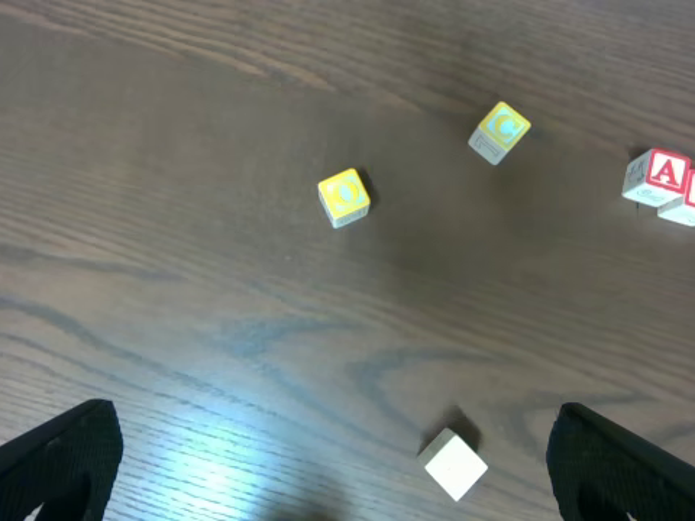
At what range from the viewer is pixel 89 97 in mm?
380

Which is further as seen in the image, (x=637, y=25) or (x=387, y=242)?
(x=637, y=25)

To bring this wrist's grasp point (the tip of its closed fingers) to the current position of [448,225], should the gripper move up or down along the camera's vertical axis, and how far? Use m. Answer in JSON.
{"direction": "up", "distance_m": 0.061}

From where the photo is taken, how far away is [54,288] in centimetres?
35.0

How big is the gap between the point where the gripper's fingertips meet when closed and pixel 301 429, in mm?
259

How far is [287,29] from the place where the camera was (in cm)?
39.8

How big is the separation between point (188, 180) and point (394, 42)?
20.7 centimetres

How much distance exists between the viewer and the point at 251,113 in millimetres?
382

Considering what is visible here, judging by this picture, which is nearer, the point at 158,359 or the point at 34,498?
the point at 34,498

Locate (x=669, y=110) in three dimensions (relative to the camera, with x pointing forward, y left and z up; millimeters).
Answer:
(394, -266, 124)

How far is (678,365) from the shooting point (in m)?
0.355

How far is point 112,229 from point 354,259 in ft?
0.624

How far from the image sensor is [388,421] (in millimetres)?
341

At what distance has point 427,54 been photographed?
39.7cm

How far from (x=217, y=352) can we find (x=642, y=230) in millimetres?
341

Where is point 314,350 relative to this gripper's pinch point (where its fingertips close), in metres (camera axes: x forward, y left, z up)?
(0.253, 0.020, -0.033)

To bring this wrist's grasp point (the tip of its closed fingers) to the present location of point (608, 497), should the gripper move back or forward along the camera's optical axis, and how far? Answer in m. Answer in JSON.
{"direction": "back", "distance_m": 0.017}

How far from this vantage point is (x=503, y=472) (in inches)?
13.27

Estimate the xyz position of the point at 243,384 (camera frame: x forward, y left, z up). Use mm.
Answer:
(342, 76, -91)

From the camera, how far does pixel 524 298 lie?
36.1 centimetres

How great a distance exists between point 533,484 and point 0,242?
439 mm

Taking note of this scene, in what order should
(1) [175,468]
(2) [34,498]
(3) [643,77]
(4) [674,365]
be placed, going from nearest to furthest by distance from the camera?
(2) [34,498], (1) [175,468], (4) [674,365], (3) [643,77]

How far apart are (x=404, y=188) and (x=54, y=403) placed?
1.011 ft

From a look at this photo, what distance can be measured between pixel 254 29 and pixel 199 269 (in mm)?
211

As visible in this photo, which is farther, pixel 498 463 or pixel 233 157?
pixel 233 157

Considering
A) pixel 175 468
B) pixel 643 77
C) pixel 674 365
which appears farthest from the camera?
pixel 643 77

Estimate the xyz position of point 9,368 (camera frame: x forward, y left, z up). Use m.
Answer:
(0.338, 0.252, -0.080)
